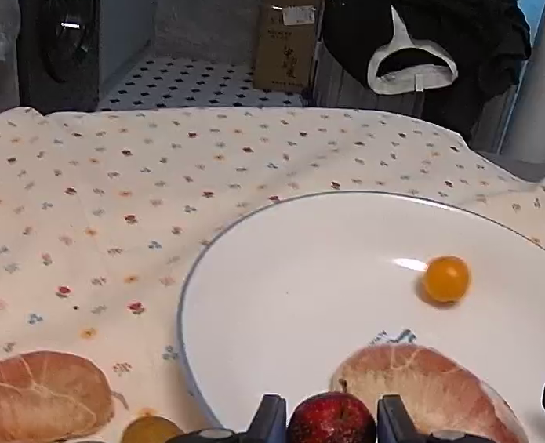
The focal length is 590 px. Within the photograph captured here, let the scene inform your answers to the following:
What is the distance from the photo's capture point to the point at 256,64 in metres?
2.440

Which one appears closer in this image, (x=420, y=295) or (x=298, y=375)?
(x=298, y=375)

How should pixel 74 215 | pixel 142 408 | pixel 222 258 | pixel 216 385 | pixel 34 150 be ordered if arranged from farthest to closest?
pixel 34 150 → pixel 74 215 → pixel 222 258 → pixel 142 408 → pixel 216 385

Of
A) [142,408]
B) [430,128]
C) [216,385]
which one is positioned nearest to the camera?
[216,385]

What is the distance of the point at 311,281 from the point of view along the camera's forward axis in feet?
0.941

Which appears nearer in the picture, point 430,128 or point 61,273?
point 61,273

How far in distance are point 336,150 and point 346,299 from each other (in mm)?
180

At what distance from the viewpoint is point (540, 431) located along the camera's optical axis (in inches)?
8.92

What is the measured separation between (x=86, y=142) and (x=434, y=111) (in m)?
0.905

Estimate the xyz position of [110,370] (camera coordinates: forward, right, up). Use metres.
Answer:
(0.242, -0.071, -0.063)

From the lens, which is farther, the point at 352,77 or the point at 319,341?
the point at 352,77

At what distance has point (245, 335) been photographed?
24.6 cm

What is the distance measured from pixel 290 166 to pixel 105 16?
6.233ft

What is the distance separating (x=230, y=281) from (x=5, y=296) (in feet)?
0.380

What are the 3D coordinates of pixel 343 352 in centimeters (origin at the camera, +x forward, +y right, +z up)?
(26.0, 3.2, -5.9)

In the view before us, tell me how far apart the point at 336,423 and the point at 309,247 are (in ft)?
0.540

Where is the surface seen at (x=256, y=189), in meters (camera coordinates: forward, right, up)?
(0.381, -0.011, 0.021)

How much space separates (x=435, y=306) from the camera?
0.949 feet

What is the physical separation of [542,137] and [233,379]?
45.76 inches

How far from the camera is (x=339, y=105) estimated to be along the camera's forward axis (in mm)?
1207

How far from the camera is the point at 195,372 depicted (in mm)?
199

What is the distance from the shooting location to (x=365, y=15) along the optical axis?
109.3cm

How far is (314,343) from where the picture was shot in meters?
0.261
